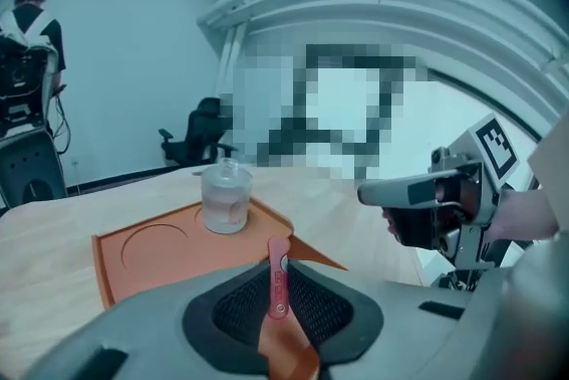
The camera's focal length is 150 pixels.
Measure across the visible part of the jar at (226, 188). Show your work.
Real size ~ 10.1 cm
Edge pixels: (226, 157), (226, 233)
Apparent size = 233 - 157 = 76 px
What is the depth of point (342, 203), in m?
0.530
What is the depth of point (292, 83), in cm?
140.3
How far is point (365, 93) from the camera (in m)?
1.133
